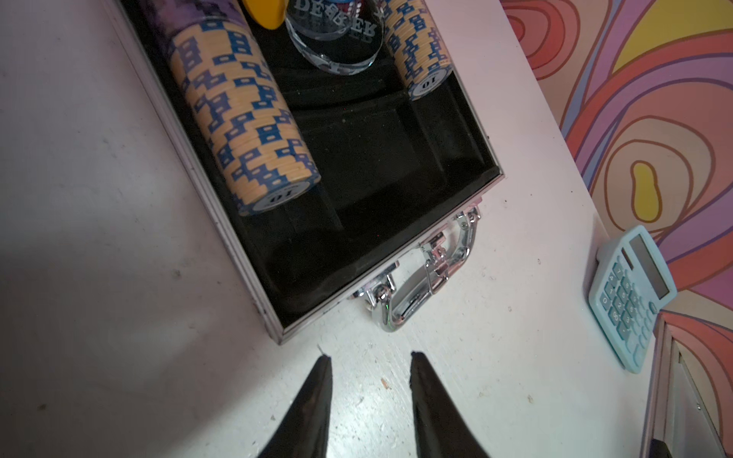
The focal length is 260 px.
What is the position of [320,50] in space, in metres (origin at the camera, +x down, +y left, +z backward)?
(-0.107, 0.030, -0.167)

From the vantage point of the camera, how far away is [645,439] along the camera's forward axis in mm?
311

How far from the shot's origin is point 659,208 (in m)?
0.39

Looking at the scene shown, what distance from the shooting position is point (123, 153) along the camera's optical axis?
113 mm

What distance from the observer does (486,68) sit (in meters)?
0.31

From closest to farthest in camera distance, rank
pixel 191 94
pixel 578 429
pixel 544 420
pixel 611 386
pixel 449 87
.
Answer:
pixel 191 94 → pixel 449 87 → pixel 544 420 → pixel 578 429 → pixel 611 386

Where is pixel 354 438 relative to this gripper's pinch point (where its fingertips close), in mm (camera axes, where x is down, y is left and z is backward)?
(57, 7, -42)

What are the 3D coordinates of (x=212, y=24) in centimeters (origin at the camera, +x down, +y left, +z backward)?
(-7.6, 6.2, -10.3)

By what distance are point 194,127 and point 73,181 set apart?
0.05 meters

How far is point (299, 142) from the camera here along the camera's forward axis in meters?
0.11

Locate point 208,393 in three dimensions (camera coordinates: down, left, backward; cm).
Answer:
(6.8, 6.8, -11.1)

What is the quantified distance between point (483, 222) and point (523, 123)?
0.577 ft

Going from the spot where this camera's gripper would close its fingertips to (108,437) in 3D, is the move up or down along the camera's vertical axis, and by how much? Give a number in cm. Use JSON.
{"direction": "down", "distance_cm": 2.2}

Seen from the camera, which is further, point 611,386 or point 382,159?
point 611,386

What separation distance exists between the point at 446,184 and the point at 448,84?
0.240ft

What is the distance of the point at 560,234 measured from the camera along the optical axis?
31.3cm

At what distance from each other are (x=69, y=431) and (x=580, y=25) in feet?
2.01

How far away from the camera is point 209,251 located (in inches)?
4.81

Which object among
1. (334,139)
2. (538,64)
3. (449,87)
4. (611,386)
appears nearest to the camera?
(334,139)

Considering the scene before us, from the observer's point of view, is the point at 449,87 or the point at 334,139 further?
the point at 449,87

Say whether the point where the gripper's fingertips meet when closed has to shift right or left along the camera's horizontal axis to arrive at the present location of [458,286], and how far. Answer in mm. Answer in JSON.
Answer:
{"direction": "right", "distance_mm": 73}

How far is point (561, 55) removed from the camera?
1.322 ft

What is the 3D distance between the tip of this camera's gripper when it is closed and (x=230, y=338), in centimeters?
6.7

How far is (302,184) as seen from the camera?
0.373 feet

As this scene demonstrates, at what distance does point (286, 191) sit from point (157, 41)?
7.7 centimetres

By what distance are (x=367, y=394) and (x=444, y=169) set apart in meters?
0.16

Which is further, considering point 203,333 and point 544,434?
point 544,434
